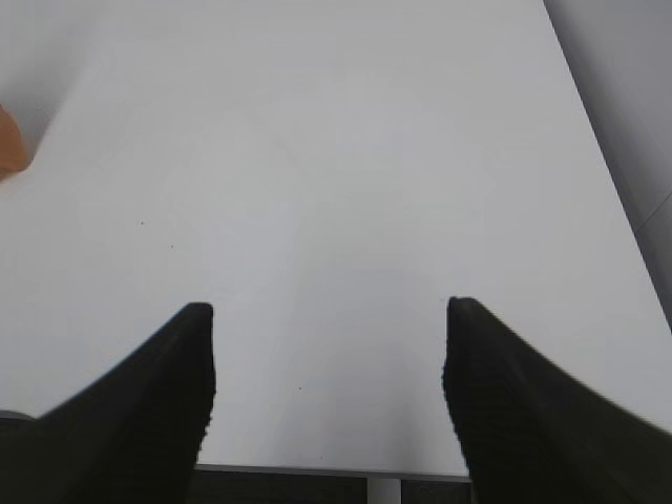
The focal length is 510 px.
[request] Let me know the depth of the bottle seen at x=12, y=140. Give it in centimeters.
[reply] 40.0 centimeters
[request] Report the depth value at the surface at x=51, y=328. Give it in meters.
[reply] 0.342 meters
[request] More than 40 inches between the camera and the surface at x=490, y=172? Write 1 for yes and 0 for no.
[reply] 0
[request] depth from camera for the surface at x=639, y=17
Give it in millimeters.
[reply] 489 millimeters
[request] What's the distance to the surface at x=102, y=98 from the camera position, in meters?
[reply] 0.474 meters
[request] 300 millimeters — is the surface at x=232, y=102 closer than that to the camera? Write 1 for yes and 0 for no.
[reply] 0
